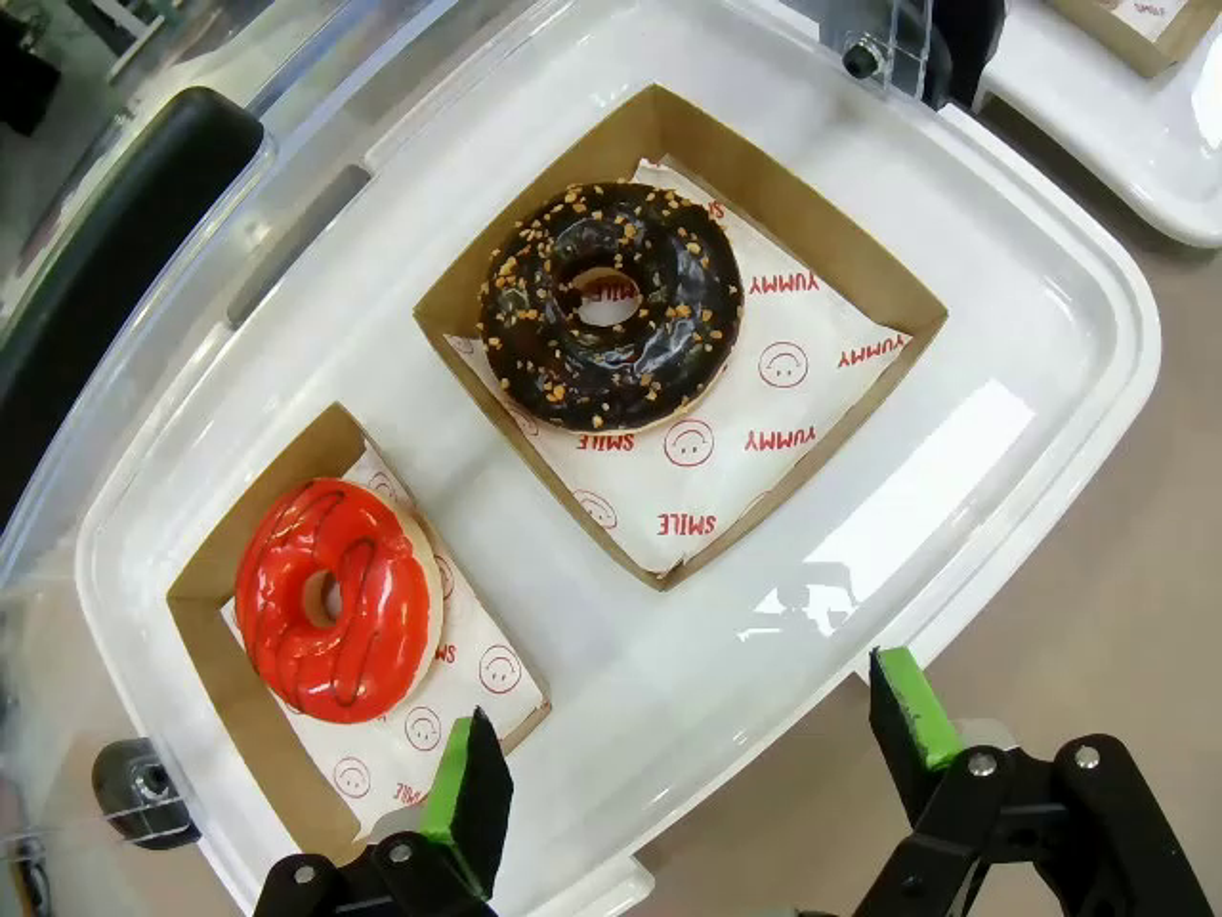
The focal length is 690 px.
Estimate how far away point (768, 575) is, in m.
0.23
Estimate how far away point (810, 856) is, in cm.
22.3
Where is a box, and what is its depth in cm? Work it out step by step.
Position in the image: (655, 125)
Edges: (532, 466), (810, 188)
Span in the image = √((810 − 532)² + (466 − 188)²) = 393 px
True span ≈ 13.8 cm
Distance = focal length × true span / span in the image = 690 × 13.8 / 393 = 24.2 cm
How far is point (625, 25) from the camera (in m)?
0.27
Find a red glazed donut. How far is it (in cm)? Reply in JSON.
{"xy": [340, 669], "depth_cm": 23.5}
